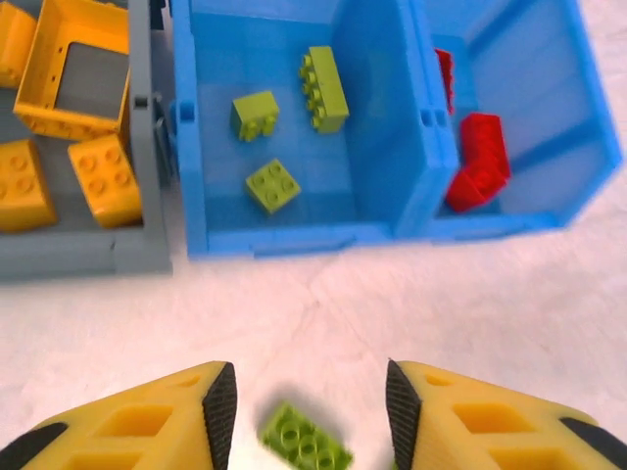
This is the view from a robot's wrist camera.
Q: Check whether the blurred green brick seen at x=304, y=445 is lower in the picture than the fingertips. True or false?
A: True.
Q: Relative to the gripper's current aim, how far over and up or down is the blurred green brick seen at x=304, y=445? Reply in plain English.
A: Roughly 0.3 cm left and 17.3 cm down.
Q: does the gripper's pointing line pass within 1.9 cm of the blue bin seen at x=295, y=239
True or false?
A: false
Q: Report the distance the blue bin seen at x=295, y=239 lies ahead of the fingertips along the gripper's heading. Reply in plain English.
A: It's 16.2 cm.
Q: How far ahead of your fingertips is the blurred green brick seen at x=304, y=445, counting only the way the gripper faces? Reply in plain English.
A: Something like 10.6 cm.
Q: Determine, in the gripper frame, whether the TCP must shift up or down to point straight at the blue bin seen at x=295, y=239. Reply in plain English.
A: Move down.
